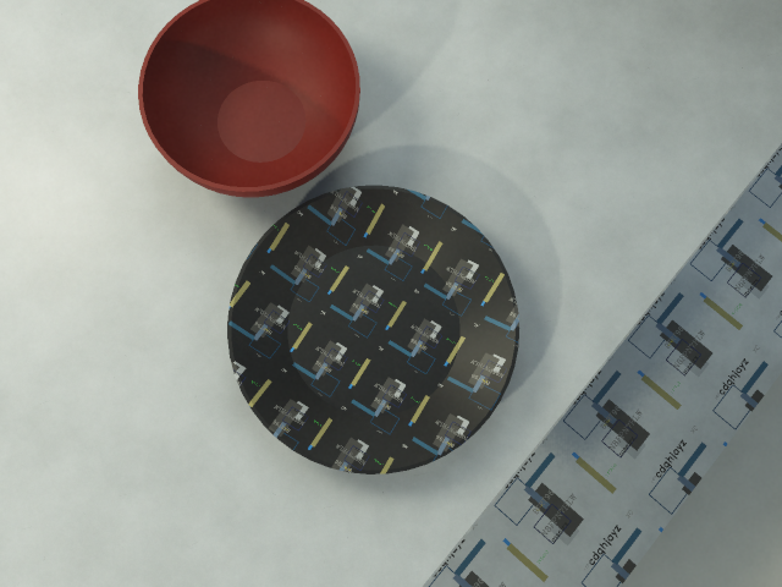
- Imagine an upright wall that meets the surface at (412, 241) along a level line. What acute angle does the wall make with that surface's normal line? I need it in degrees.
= 32
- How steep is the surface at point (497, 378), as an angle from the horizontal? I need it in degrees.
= 32
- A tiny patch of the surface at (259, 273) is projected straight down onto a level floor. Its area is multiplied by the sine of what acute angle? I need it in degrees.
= 58
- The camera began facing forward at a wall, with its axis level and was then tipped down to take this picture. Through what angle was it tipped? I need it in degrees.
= 78
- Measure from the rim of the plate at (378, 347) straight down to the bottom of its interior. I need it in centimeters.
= 2.5
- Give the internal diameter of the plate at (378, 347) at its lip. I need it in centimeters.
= 22.2
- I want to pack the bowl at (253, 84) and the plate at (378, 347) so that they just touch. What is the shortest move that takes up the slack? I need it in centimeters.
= 1.4
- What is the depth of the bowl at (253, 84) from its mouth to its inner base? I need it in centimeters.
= 6.0
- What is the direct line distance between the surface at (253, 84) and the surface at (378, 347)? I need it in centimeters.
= 25.5
